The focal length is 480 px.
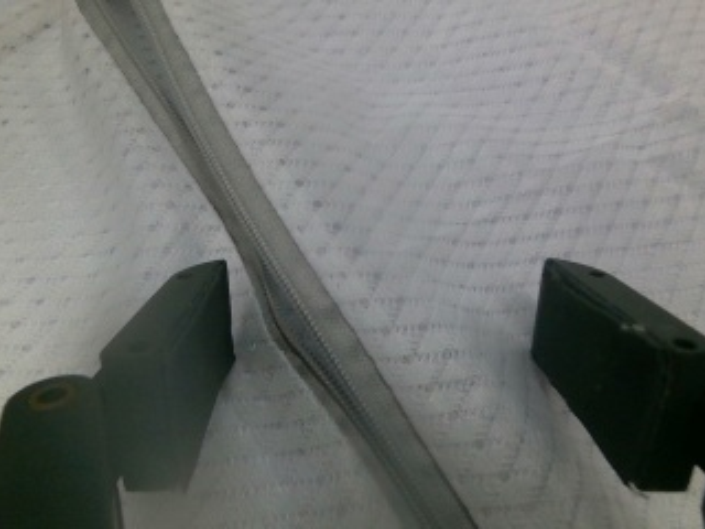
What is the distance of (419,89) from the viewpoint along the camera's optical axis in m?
0.136

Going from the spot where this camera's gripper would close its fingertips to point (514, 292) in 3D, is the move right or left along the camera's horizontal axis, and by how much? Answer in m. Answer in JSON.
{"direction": "right", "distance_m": 0.032}

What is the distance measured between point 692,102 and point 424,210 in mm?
85

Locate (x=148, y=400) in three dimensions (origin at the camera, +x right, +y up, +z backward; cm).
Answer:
(-2.8, -1.8, -6.4)

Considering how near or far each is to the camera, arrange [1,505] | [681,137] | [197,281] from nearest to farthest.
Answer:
[1,505]
[197,281]
[681,137]

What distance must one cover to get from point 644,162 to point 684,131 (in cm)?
1.7

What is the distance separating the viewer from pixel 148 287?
0.326 ft

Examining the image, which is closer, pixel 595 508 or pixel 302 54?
pixel 595 508

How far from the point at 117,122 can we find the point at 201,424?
93 mm

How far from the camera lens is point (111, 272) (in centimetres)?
11.5

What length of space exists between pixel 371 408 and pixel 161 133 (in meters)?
0.090

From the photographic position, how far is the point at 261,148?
0.405 ft

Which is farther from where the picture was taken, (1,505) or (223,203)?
(223,203)

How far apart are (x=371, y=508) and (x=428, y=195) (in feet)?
0.238

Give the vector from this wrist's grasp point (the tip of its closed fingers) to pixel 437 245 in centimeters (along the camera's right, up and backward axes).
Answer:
(1.4, 1.1, -0.3)

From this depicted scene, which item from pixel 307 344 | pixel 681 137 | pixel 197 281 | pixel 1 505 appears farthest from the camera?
pixel 681 137

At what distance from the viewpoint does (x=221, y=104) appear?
0.129m

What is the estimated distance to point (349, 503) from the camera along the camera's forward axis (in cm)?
9.4

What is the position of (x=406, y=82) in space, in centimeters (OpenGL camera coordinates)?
(1.5, 5.2, -13.7)

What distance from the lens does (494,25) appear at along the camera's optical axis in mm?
147

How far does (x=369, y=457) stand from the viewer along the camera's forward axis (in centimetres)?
9.7

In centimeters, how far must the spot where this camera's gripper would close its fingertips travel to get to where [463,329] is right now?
2.1

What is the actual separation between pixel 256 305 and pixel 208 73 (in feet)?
0.226

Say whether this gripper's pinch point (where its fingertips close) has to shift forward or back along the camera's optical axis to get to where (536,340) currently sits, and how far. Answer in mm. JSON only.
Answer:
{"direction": "back", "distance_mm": 19}

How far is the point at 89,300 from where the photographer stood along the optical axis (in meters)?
0.113

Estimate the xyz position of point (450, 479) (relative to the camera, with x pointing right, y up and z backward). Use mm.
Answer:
(20, -43, -96)

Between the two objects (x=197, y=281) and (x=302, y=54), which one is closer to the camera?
(x=197, y=281)
